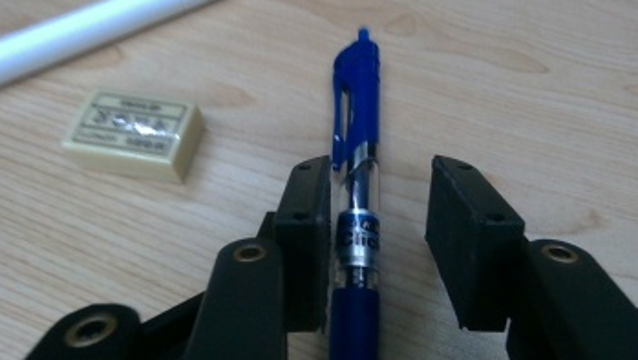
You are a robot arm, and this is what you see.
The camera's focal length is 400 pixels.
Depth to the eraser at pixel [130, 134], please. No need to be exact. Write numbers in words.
eleven centimetres

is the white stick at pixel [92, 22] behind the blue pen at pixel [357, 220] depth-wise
yes

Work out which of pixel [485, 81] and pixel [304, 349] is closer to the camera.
pixel [304, 349]

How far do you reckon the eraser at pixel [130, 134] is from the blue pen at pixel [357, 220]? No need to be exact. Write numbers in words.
seven centimetres

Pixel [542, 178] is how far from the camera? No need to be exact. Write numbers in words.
twelve centimetres

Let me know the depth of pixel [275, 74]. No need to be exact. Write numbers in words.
fourteen centimetres

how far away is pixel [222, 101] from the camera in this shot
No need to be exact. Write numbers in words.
fourteen centimetres

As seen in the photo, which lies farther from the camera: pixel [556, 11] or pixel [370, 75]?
pixel [556, 11]

